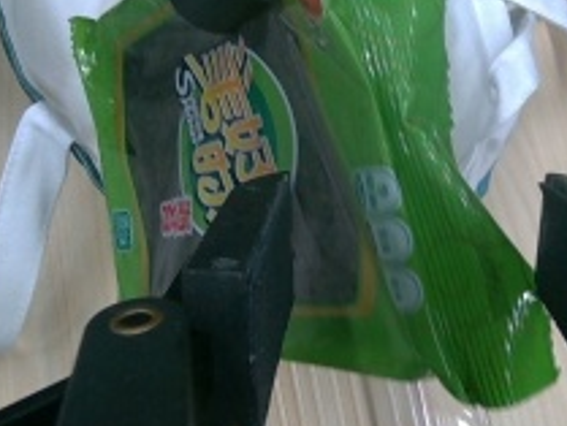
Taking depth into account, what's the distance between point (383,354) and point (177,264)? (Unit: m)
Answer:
0.076 m
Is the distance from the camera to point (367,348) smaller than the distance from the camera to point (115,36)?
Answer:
yep
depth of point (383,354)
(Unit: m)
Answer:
0.121 m
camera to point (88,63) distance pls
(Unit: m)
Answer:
0.202 m
